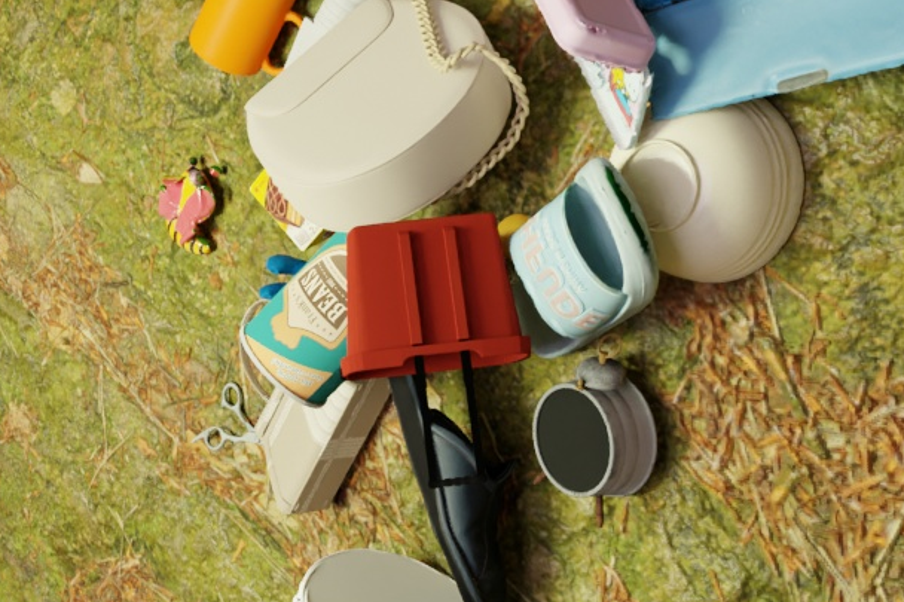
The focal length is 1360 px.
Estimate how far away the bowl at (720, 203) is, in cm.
99.9
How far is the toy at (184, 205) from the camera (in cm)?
145.3
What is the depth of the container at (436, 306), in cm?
104.9
